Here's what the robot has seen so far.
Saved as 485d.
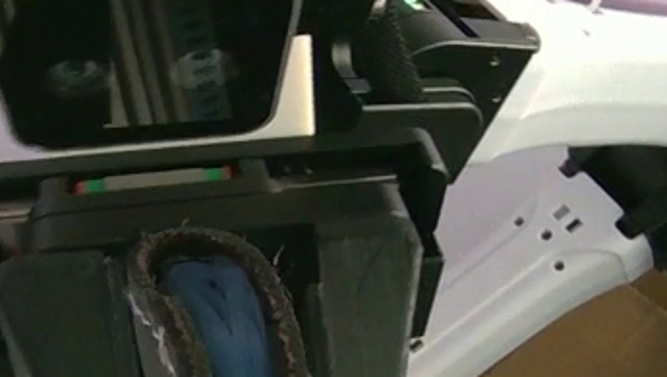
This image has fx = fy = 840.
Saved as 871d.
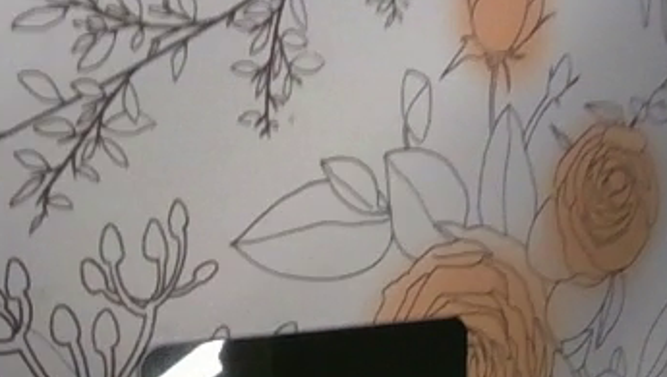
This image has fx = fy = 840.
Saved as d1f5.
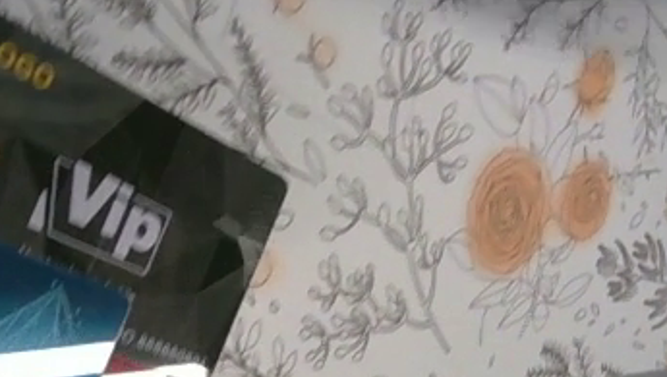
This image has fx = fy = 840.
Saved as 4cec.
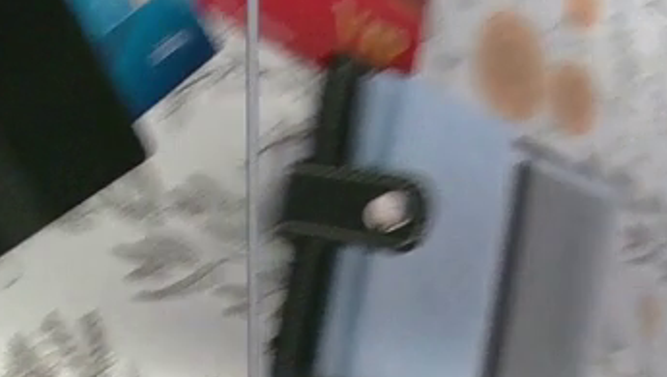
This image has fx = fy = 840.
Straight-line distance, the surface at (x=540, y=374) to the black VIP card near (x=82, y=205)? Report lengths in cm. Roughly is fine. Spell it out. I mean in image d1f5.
eighteen centimetres
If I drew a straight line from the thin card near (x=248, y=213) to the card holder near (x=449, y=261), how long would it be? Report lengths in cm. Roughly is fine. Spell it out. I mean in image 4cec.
seven centimetres
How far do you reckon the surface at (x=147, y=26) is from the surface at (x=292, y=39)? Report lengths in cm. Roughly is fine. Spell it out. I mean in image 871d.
two centimetres
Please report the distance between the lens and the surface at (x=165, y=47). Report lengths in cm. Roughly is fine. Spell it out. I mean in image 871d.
ten centimetres
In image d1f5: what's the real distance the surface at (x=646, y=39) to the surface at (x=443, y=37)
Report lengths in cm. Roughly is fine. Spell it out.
ten centimetres
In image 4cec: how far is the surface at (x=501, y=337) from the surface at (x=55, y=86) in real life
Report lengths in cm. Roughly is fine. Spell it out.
seventeen centimetres
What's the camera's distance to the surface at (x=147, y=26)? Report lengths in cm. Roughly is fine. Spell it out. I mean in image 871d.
ten centimetres
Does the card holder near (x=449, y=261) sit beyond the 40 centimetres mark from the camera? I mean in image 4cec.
no
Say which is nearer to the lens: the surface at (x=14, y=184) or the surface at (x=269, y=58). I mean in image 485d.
the surface at (x=269, y=58)
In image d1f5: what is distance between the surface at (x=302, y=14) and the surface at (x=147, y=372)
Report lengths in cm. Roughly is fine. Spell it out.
nine centimetres
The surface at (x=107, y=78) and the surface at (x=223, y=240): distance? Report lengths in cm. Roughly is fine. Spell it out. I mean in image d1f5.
five centimetres
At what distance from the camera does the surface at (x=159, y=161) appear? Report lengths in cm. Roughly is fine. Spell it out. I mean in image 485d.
sixteen centimetres
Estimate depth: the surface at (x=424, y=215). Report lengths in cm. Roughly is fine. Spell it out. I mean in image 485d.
seventeen centimetres
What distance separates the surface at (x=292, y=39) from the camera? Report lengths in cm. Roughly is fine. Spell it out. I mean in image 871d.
eleven centimetres
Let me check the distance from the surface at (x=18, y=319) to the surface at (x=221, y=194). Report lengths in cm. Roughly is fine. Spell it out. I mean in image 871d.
three centimetres
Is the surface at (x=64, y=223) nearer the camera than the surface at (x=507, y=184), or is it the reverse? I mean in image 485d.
the surface at (x=64, y=223)
